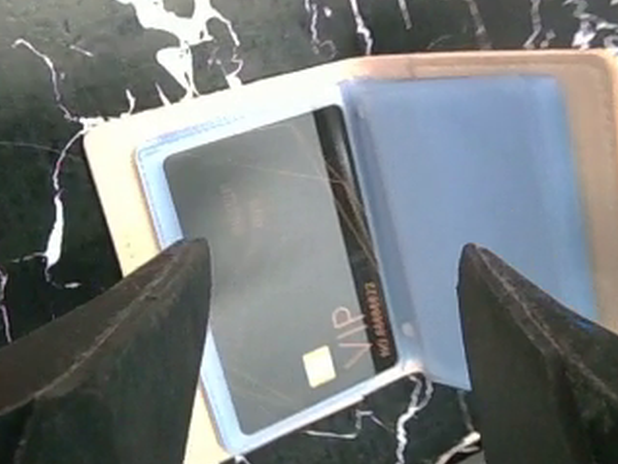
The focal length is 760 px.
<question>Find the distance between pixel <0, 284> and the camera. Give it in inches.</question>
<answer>8.0 inches</answer>
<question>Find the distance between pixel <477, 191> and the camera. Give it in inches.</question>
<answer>7.7 inches</answer>
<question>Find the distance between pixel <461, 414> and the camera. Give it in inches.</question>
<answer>10.5 inches</answer>
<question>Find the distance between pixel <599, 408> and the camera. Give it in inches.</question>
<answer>2.9 inches</answer>
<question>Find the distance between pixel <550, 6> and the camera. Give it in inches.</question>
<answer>9.4 inches</answer>
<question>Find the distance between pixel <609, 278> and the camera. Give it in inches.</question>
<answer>7.1 inches</answer>
